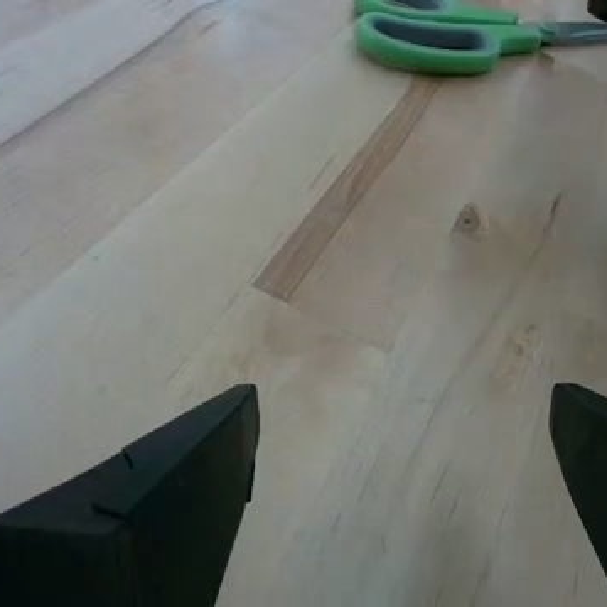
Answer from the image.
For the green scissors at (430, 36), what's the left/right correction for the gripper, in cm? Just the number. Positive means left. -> -2.3
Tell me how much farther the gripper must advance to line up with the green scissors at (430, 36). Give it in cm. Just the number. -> 19.0
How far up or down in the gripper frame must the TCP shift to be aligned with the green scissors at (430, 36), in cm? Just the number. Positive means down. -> -8.9
